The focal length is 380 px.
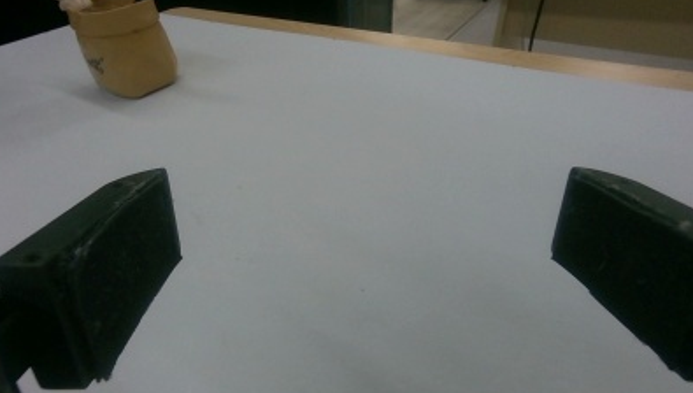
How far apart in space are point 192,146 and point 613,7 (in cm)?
147.2

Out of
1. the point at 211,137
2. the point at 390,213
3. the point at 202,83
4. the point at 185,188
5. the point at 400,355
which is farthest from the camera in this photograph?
the point at 202,83

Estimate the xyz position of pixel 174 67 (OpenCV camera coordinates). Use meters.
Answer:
(-0.167, -0.126, 0.365)

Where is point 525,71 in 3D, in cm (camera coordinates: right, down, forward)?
(16.7, -11.7, 35.6)

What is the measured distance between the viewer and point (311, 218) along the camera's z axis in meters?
0.221

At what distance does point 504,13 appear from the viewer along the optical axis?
140.7 centimetres

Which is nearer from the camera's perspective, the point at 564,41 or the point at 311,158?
the point at 311,158

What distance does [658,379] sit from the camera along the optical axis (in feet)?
0.475

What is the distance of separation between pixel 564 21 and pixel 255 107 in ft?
4.595

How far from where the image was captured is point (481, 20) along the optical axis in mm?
2658

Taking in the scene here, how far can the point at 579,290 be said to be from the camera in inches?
6.91

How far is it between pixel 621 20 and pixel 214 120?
1.451 meters

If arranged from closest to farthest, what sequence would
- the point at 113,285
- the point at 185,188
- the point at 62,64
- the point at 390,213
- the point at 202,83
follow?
1. the point at 113,285
2. the point at 390,213
3. the point at 185,188
4. the point at 202,83
5. the point at 62,64

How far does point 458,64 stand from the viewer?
1.234 feet

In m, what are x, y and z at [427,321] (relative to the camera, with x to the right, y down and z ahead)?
(0.035, 0.055, 0.168)

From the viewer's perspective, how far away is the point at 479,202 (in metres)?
0.224

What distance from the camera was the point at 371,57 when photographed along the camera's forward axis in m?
0.400

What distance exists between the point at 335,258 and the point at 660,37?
1.522 meters

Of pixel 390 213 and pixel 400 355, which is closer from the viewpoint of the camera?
pixel 400 355

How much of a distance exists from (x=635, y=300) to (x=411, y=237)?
0.453 ft

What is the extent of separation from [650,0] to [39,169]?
1574mm

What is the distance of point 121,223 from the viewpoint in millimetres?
69

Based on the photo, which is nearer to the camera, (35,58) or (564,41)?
(35,58)
